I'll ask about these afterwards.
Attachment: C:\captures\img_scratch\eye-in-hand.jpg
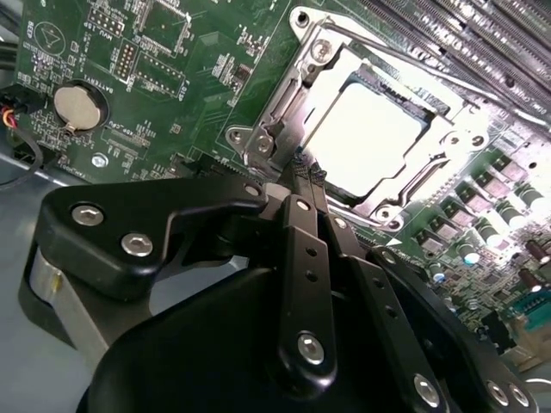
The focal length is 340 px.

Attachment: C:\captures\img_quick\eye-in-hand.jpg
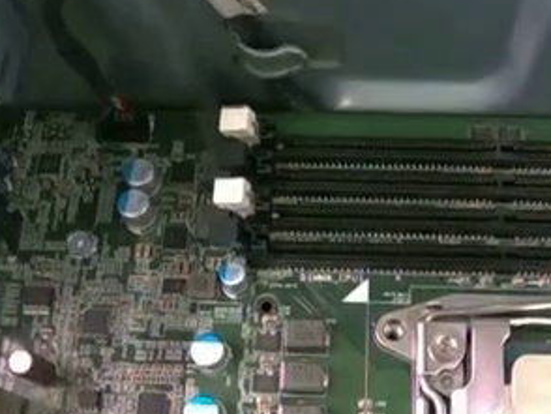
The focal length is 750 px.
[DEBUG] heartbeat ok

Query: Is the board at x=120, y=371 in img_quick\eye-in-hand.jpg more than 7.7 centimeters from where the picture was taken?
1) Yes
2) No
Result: 1
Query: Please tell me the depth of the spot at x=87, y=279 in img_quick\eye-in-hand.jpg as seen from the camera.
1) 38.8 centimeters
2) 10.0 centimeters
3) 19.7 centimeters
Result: 3
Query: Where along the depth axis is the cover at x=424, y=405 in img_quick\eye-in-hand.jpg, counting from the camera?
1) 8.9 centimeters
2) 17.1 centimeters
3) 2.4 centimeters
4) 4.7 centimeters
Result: 2
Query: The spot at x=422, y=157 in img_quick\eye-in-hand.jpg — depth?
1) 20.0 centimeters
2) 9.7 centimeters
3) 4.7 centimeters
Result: 1
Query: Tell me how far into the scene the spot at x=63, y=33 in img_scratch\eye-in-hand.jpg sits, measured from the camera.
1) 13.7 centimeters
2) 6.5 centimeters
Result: 1
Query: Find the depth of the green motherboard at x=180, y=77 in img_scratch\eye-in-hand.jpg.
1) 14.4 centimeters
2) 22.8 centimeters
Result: 1
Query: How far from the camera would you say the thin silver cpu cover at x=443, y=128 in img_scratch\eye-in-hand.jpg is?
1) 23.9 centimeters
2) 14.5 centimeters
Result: 2
